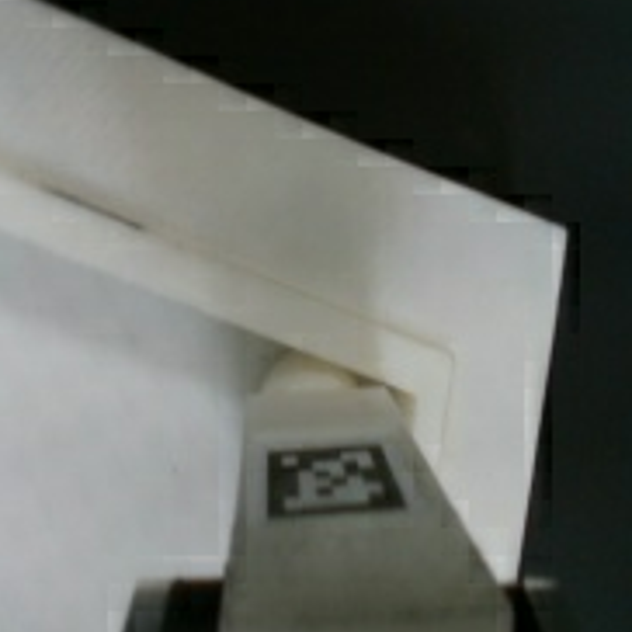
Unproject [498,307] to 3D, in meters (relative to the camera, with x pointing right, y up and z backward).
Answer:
(0.039, 0.001, -0.119)

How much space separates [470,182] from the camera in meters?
0.143

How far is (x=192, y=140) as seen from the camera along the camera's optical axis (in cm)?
11.3

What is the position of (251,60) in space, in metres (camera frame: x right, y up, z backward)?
(-0.016, 0.036, -0.139)

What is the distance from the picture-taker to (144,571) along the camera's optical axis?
0.145 m

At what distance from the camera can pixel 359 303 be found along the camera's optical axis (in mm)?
117

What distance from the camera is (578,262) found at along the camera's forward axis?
0.145 m

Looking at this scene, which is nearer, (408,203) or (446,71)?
(408,203)

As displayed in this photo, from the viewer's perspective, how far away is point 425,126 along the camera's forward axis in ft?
0.465

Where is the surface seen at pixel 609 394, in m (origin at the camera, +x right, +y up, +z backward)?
(0.078, -0.012, -0.148)

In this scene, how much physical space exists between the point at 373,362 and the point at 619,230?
0.075 meters

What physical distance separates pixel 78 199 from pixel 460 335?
0.270 feet

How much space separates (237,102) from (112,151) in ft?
0.087

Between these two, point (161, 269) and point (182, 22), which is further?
point (182, 22)

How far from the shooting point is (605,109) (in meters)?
0.143

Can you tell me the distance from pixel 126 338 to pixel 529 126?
4.25 inches

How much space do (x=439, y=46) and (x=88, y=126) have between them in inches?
3.33

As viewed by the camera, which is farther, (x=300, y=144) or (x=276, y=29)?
(x=276, y=29)

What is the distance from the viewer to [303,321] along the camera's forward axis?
11.7cm

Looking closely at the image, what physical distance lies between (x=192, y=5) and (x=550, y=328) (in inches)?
3.74

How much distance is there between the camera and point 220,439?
0.469 feet
